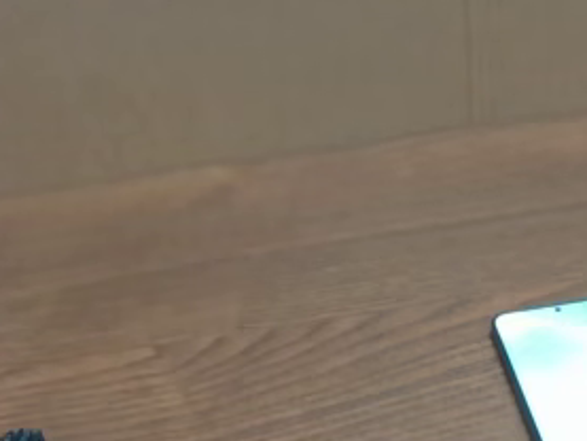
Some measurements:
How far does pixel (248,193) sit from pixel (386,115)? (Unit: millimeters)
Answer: 146mm
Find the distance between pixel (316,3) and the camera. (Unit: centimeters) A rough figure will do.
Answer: 57cm
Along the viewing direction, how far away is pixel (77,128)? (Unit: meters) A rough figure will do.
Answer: 0.62m
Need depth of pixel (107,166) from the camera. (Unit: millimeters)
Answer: 637mm
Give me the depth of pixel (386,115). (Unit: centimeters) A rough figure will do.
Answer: 61cm
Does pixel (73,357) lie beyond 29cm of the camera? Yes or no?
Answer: yes
